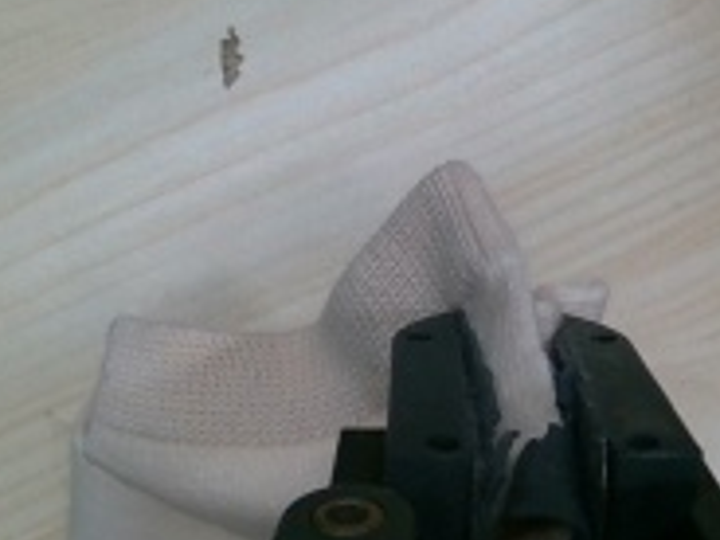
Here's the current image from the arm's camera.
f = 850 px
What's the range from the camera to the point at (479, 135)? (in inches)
8.7 inches
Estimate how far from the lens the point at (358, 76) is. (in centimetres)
22.6 centimetres
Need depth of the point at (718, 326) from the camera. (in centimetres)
20.8 centimetres
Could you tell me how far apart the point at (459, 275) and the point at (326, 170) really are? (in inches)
4.1 inches
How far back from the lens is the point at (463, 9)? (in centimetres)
22.7 centimetres
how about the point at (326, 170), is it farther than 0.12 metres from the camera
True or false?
True
